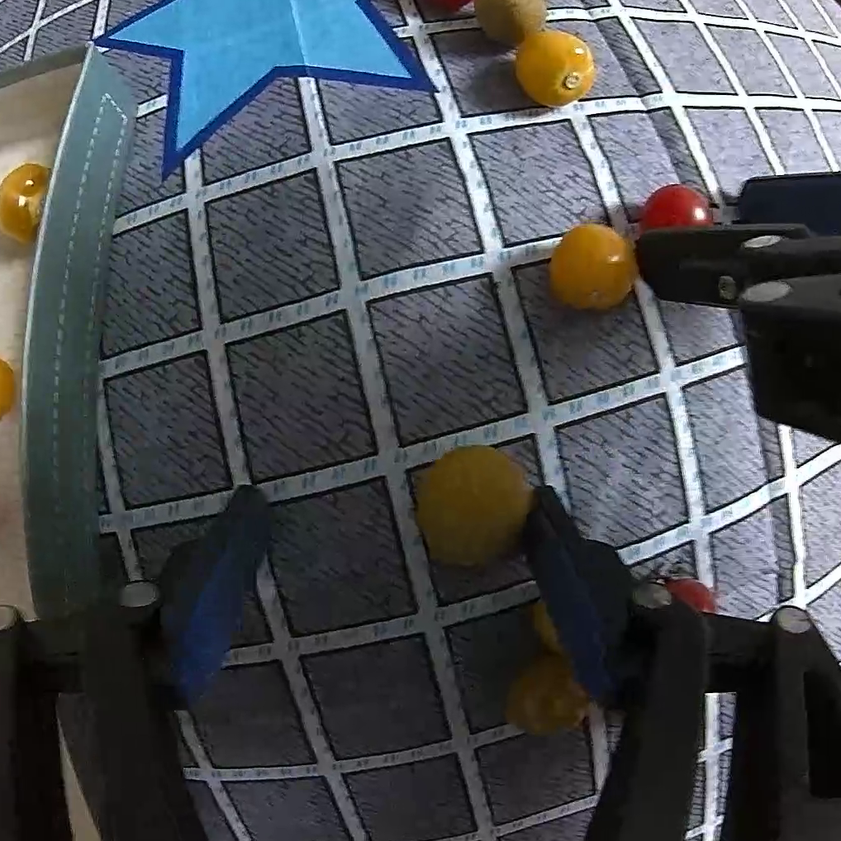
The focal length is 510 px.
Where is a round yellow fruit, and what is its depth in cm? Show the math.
Pixel: (472, 504)
Edge pixels: (415, 506), (530, 506)
Span in pixels = 530 − 415 = 115 px
Physical span ≈ 2.6 cm
Depth = focal length × physical span ÷ span in pixels = 510 × 2.6 ÷ 115 = 11.5 cm
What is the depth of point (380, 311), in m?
0.13
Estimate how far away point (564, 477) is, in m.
0.12
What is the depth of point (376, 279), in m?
0.13
